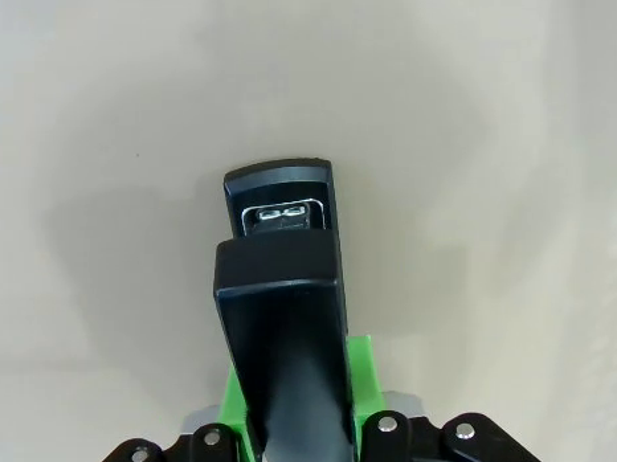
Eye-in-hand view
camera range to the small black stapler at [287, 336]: 10.5cm
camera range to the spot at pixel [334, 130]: 14.3cm
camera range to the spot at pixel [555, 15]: 13.1cm
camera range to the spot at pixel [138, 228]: 15.1cm
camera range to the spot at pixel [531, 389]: 19.3cm
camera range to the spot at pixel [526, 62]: 13.7cm
